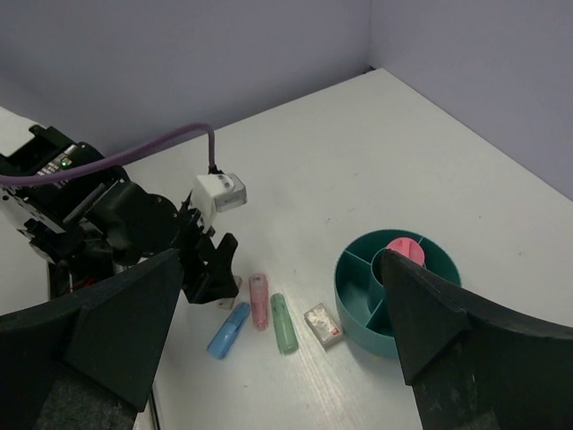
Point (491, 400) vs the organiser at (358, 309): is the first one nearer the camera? Yep
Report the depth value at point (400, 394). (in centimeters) 42.2 centimeters
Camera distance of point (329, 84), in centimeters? 94.0 centimeters
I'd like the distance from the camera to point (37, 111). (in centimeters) 67.1 centimeters
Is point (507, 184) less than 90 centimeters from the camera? Yep
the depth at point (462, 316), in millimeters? 79 millimeters
